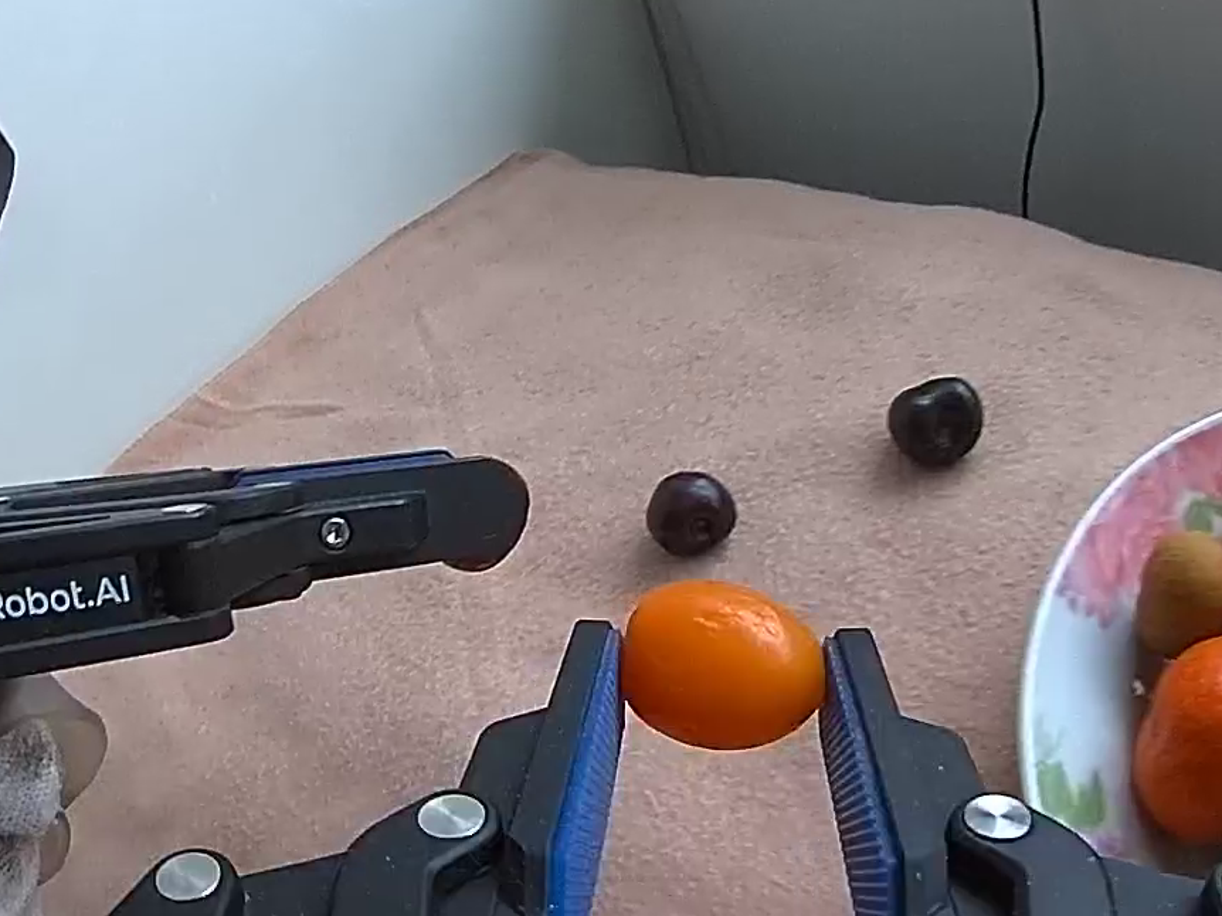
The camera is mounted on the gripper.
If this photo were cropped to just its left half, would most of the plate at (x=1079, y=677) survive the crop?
No
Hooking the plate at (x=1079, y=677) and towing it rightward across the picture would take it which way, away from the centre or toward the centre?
Away from the centre
